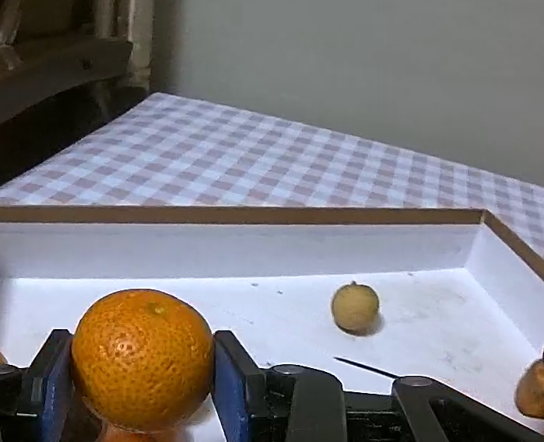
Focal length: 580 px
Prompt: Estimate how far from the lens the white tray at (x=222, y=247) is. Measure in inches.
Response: Close to 13 in.

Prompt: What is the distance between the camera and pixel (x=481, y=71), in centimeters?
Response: 59 cm from the camera.

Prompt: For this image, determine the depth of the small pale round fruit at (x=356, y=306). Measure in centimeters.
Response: Maybe 30 cm.

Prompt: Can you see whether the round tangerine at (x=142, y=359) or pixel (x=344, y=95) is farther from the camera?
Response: The farther one is pixel (x=344, y=95).

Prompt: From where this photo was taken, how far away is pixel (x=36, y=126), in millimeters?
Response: Estimated at 538 mm.

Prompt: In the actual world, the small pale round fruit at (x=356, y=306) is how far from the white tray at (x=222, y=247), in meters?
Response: 0.08 m

